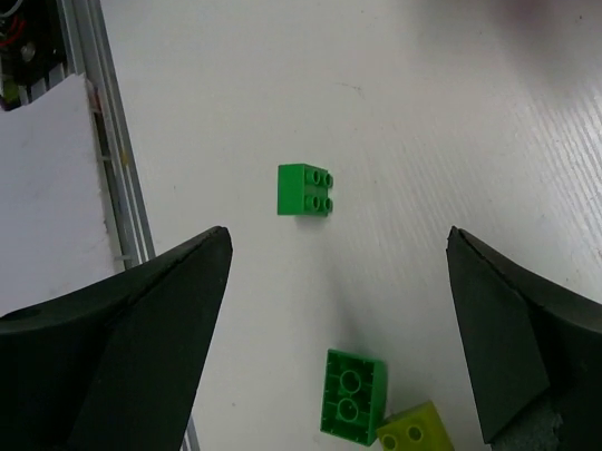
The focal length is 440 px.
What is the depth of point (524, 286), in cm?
9.4
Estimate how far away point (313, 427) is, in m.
0.279
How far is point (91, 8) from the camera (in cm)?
42.2
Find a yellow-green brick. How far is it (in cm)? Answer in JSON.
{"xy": [415, 432], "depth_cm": 23.5}
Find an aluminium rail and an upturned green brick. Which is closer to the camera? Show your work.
Aluminium rail: at (122, 144), depth ≈ 38.4 cm
Upturned green brick: at (355, 396), depth ≈ 25.0 cm
Compare the depths: 25.0 < 38.4
Closer: upturned green brick
